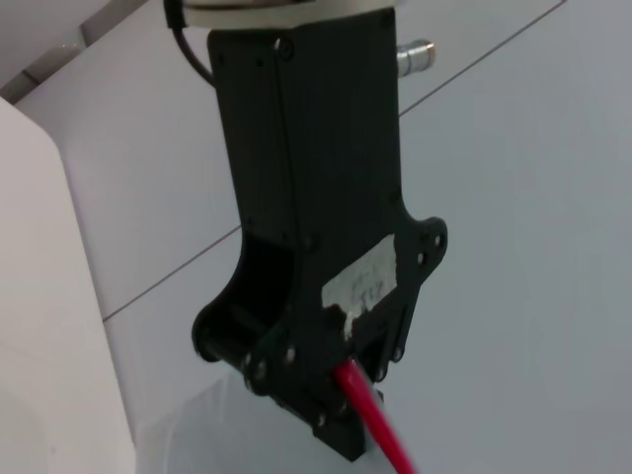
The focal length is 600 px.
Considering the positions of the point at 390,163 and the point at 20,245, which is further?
the point at 20,245

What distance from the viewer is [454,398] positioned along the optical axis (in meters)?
0.42

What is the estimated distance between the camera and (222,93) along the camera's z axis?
0.13 m

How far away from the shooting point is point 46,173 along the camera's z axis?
2.185ft

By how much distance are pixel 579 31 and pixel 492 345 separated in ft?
0.94

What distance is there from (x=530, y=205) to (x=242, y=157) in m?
0.38

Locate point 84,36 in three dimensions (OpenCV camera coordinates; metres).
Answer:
(-0.341, -0.290, 0.866)

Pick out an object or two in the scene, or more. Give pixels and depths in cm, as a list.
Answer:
- white rounded panel [39,297]: 51.1 cm

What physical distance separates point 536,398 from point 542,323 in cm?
5.2

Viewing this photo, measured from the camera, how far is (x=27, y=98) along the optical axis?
2.829 ft

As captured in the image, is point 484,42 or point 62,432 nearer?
point 62,432

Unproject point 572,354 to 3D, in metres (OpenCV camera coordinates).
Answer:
(0.166, 0.077, 0.401)

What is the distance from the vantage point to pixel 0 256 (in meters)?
0.49

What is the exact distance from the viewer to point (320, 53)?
0.399 ft

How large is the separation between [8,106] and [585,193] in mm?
604

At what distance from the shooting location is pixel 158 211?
639 mm

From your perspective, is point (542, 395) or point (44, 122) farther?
point (44, 122)

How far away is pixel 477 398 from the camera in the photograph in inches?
16.34
